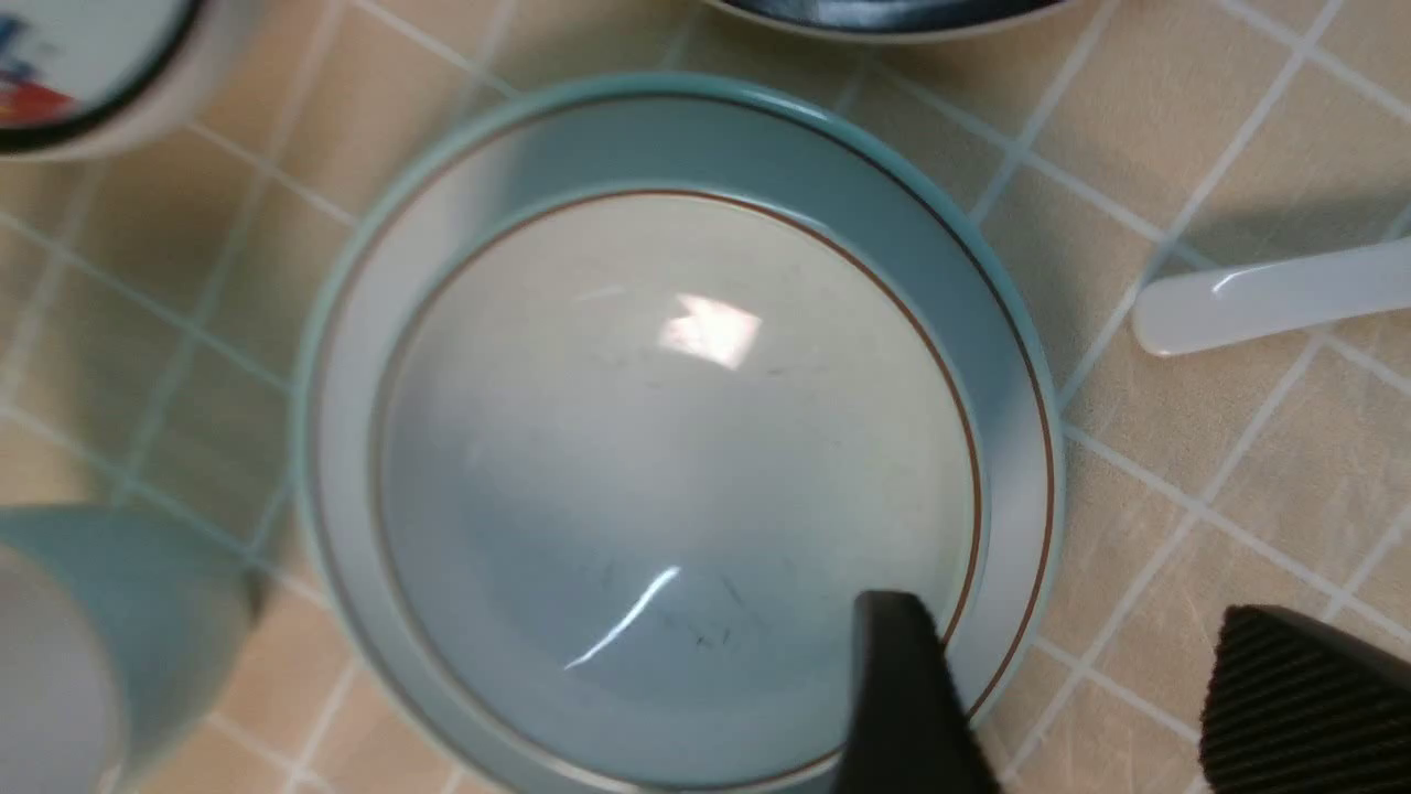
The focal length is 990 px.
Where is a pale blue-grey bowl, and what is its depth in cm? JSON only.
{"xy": [674, 475], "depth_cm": 23.4}
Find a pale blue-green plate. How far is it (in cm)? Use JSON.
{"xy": [998, 331], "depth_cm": 20.9}
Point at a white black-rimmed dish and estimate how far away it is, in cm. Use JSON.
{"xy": [78, 77], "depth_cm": 18.5}
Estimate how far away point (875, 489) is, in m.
0.23
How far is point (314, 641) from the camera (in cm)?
25.7
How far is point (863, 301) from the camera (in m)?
0.22
